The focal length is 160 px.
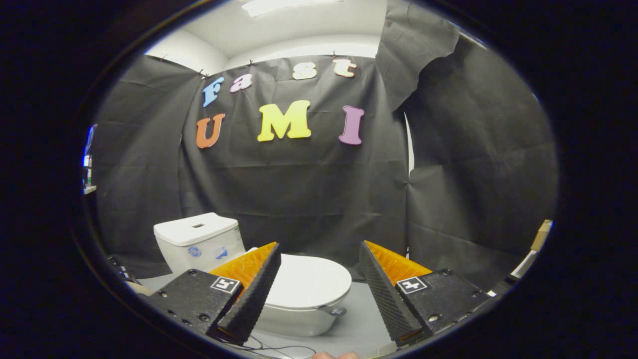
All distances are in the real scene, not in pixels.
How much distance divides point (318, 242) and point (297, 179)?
55.5 centimetres

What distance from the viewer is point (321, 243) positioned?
3.680 feet

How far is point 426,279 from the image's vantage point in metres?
0.06

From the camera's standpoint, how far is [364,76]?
3.115ft

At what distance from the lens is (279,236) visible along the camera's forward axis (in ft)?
3.75

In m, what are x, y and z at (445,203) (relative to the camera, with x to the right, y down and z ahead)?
(0.548, 0.108, 0.558)

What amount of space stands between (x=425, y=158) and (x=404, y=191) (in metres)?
0.28

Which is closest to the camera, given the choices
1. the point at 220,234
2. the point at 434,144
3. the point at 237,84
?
the point at 220,234

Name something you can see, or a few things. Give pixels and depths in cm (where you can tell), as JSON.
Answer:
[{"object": "tank", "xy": [196, 239], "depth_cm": 36.6}, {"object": "closed toilet lid", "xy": [308, 284]}]

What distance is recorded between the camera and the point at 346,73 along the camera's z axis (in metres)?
0.96

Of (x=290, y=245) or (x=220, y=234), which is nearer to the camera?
(x=220, y=234)

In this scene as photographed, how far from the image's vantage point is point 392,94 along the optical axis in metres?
0.79

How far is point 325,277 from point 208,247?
0.43 meters

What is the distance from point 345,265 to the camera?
1.09 m

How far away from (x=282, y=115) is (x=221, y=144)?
2.002 feet

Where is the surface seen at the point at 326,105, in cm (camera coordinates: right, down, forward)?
(2.2, -61.6, 101.6)

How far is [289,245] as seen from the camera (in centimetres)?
114.4

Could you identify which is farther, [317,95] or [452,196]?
[317,95]
